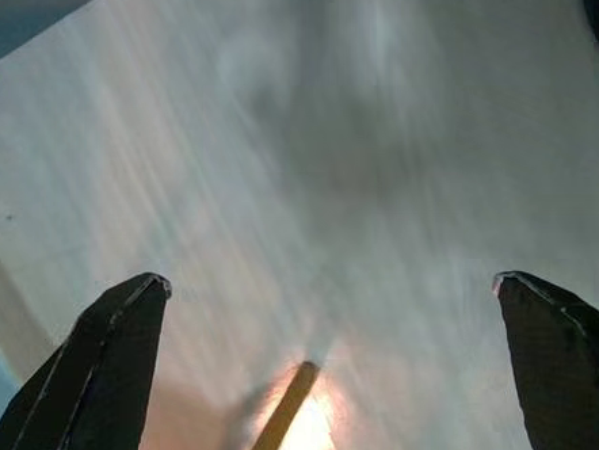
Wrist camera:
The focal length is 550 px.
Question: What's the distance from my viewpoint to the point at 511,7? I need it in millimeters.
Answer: Looks like 403 mm.

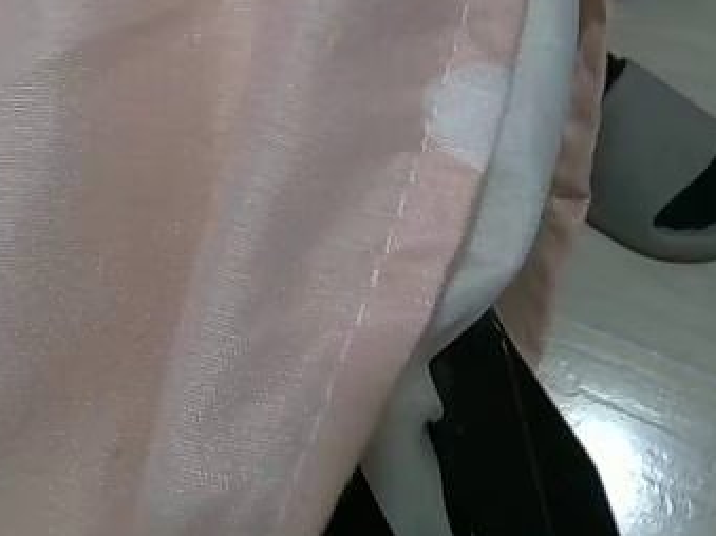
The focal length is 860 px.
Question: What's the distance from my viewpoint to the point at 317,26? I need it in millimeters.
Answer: Looks like 76 mm.

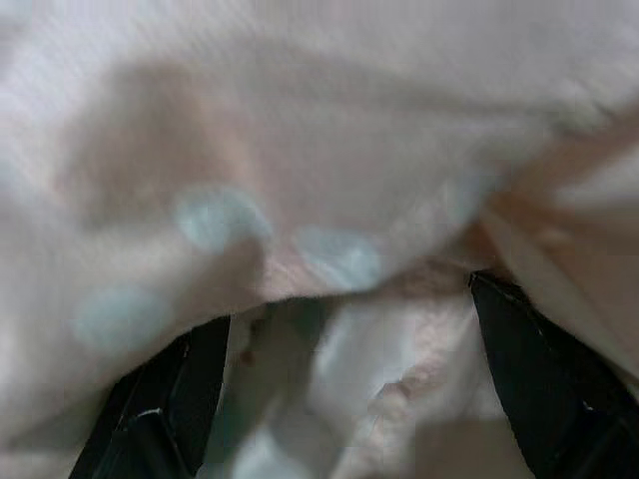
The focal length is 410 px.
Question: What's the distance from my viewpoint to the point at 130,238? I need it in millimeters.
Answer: Looks like 61 mm.

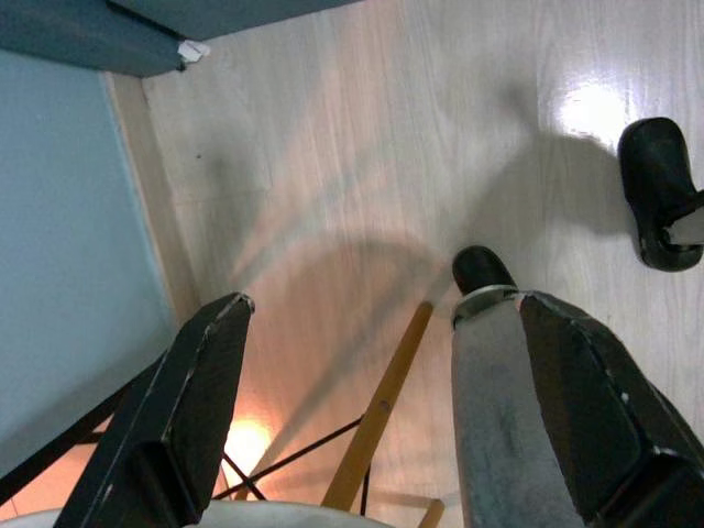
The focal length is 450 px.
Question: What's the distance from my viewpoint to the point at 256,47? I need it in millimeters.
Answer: Looks like 632 mm.

